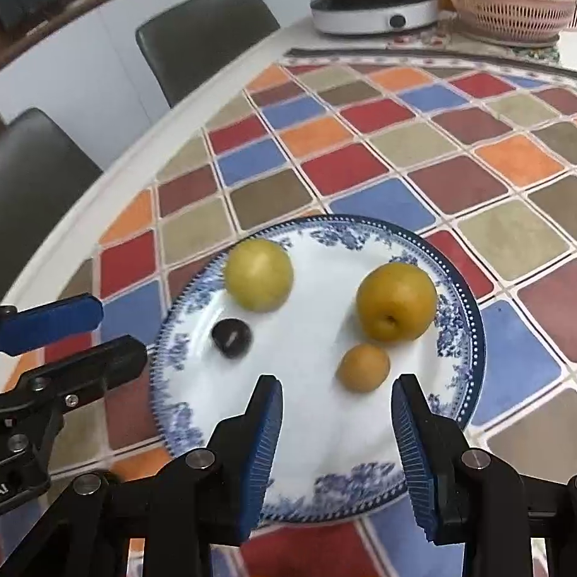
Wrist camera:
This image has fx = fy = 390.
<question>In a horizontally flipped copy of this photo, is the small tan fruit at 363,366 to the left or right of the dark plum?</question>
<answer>left</answer>
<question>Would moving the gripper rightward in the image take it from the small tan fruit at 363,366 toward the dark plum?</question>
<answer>no</answer>
